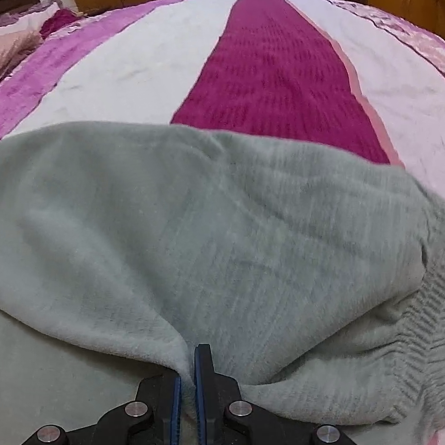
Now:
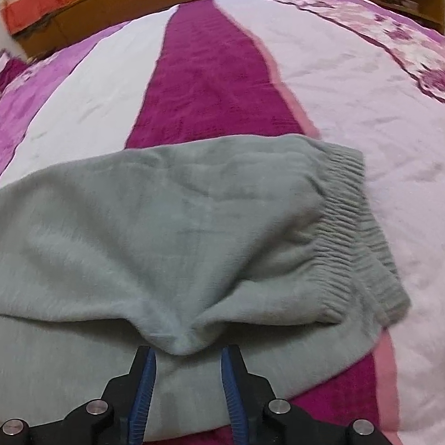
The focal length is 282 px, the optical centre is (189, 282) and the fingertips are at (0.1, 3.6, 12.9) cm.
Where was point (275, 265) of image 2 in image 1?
[353, 345]
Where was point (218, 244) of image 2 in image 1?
[286, 294]
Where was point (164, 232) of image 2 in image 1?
[213, 254]
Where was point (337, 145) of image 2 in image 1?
[441, 198]
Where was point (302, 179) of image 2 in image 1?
[409, 236]
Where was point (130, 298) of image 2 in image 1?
[159, 338]
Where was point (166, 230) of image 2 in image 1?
[216, 252]
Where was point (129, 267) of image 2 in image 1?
[154, 288]
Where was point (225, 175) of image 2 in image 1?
[308, 196]
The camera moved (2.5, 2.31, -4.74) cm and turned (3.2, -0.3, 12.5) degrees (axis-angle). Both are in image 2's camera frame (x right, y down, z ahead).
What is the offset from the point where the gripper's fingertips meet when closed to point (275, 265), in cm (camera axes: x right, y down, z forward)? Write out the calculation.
In image 1: (353, 345)
Lens distortion: too large to triangulate
Estimated depth: about 14.3 cm
Right of the camera: about 4.6 cm
Down from the camera: about -0.9 cm
Offset = (right, down, depth) - fingertips = (4.6, -0.9, 14.3) - (0.1, 3.6, 12.9) = (4.5, -4.5, 1.4) cm
Between the fingers? no
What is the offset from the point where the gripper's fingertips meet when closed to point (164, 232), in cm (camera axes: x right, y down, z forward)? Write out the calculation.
In image 1: (213, 254)
Lens distortion: small
With the camera's turn undone = (213, 254) rotated by (-3.2, 0.3, -12.5) degrees = (209, 265)
Shift in x = 209 - 164 = 45 px
Pixels from centre = 209 - 189 = 20 px
Depth = (focal length * move right - pixels from centre * move ahead) / shift = (282 * 2.5 - 20 * (-4.74)) / 45 = (705 - (-94.8)) / 45 = 799.8 / 45 = 17.8 cm
Right of the camera = (x - centre x) * depth / focal length = (164 - 189) * 17.8 / 282 = -1.6 cm
Down from the camera = (y - centre y) * depth / focal length = (232 - 282) * 17.8 / 282 = -3.2 cm
Offset = (right, down, depth) - fingertips = (-1.6, -3.2, 17.8) - (0.1, 3.6, 12.9) = (-1.7, -6.8, 4.9) cm
Between the fingers? no
